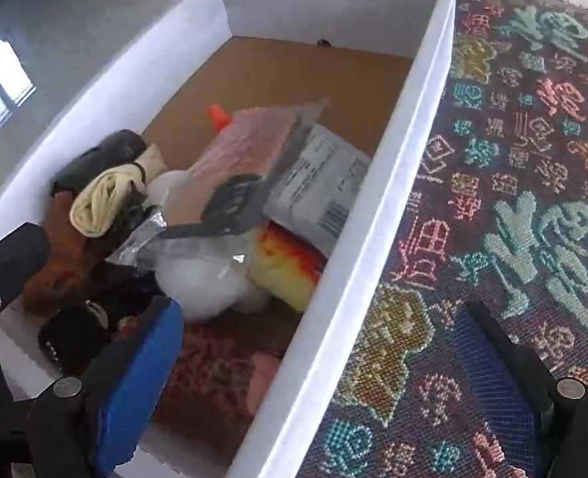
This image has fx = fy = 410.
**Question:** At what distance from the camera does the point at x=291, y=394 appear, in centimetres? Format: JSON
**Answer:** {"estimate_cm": 18.3}

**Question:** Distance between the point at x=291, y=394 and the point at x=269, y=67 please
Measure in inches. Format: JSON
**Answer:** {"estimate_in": 15.5}

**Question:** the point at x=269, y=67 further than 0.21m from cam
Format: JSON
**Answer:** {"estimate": true}

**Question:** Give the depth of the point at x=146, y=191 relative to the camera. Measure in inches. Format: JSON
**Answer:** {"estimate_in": 12.6}

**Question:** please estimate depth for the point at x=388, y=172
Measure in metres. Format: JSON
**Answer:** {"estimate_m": 0.237}

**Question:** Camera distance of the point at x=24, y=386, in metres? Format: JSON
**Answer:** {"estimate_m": 0.218}

